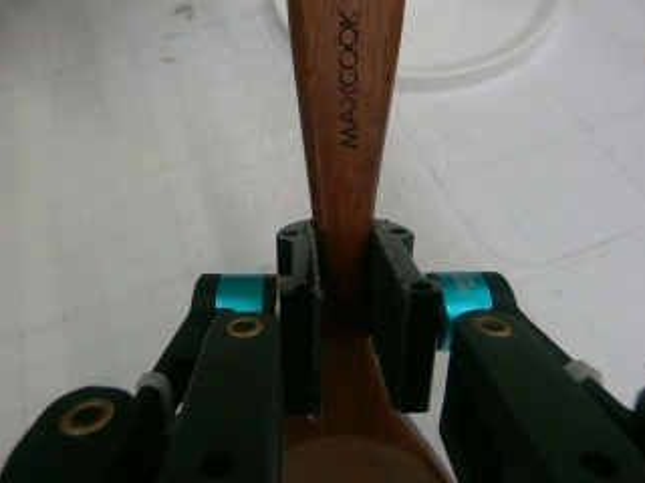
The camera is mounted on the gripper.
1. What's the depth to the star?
star not visible
2. How far apart are the spot at (506, 268) and the spot at (452, 439) in real space, point to point?
approximately 17.1 centimetres
3. Camera distance of the spot at (244, 192)?
approximately 25.5 centimetres
4. depth of the wooden spoon
approximately 8.5 centimetres
